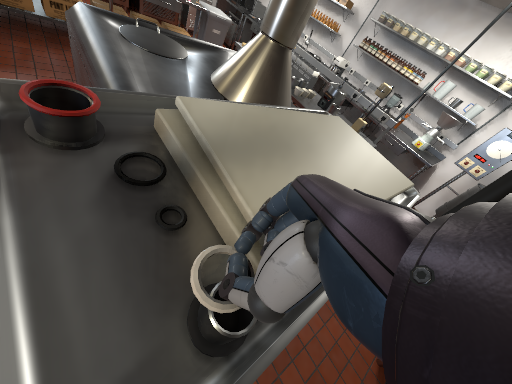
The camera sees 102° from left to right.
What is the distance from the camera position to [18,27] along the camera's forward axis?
2397 mm

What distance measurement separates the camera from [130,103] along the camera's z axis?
28.0 cm

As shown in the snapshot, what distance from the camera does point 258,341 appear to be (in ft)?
0.541

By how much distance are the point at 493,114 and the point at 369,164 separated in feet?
12.470

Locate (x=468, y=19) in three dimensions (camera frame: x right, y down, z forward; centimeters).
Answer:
(279.2, -226.6, 271.1)

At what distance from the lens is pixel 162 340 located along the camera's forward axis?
0.145 metres

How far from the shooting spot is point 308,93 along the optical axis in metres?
2.176

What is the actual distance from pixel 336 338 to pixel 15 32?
4485 mm

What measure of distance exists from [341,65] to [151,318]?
14.206 ft

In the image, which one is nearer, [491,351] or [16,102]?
[491,351]

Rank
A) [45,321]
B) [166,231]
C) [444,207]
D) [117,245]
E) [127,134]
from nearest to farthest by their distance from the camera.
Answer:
[45,321] < [117,245] < [166,231] < [127,134] < [444,207]

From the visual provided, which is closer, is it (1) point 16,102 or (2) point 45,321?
(2) point 45,321

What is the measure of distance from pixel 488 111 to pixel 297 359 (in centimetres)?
379.5

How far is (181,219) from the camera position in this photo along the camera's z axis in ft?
0.673

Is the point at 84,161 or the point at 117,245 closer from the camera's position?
the point at 117,245

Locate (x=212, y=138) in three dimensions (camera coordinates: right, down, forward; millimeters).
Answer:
(-52, -64, 247)

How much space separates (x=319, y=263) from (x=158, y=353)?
0.142 meters

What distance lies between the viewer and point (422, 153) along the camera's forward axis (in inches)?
115.27

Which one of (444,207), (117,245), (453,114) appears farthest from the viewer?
(453,114)

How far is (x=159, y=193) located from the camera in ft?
0.723

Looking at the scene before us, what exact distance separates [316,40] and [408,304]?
539.9 cm

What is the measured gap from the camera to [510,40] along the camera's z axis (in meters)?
2.498

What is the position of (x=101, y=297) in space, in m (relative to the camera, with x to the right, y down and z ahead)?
(-0.109, 0.075, 0.146)
